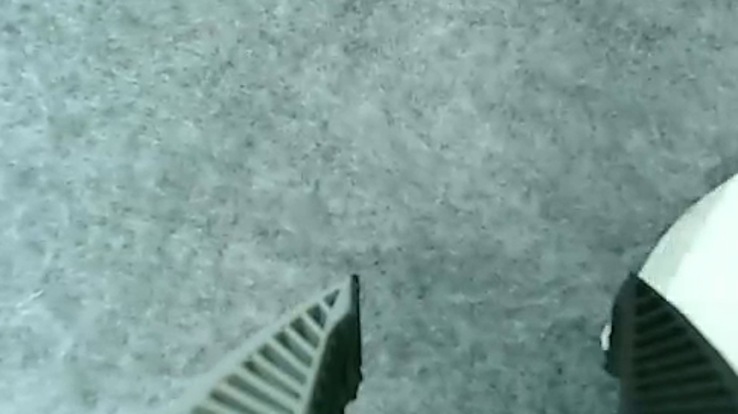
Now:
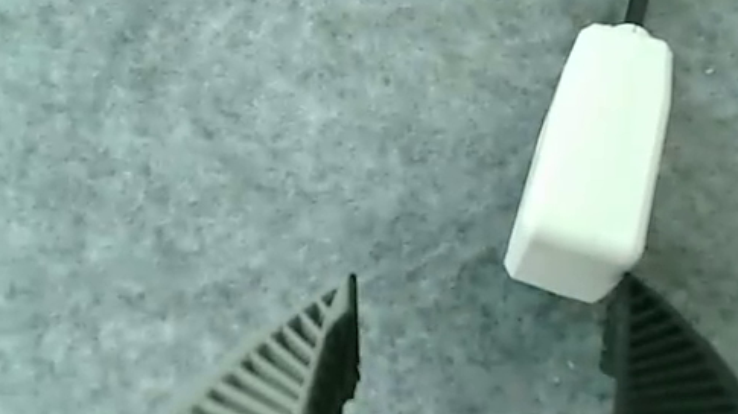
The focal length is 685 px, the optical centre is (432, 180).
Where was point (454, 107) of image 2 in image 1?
[596, 188]
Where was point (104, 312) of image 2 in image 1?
[238, 233]
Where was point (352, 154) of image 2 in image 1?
[501, 188]
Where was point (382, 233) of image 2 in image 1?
[500, 266]
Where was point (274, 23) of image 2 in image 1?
[481, 51]
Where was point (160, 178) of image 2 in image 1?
[334, 139]
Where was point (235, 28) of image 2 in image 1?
[447, 40]
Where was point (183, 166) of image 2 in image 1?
[357, 137]
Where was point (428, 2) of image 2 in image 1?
[610, 90]
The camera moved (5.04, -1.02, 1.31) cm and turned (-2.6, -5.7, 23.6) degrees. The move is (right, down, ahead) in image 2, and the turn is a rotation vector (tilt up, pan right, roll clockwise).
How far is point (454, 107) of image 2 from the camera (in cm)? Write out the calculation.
Same point in image 1: (596, 188)
Lens distortion: small
Corrected for the turn = (596, 188) rotated by (2.6, 5.7, -23.6) degrees = (651, 75)
Disparity in x = 651 - 454 = 197 px
Pixels from centre = 651 - 432 = 219 px
Depth = (focal length × move right - pixels from centre × move ahead) / disparity = (685 × 5.04 - 219 × 1.31) / 197 = (3452.4 - 286.89) / 197 = 3165.51 / 197 = 16.1 cm
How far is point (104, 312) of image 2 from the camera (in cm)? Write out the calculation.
Same point in image 1: (238, 233)
Lens distortion: small
Corrected for the turn = (238, 233) rotated by (2.6, 5.7, -23.6) degrees = (339, 260)
Disparity in x = 339 - 104 = 235 px
Pixels from centre = 339 - 432 = -93 px
Depth = (focal length × move right - pixels from centre × move ahead) / disparity = (685 × 5.04 - (-93) × 1.31) / 235 = (3452.4 - (-121.83)) / 235 = 3574.23 / 235 = 15.2 cm
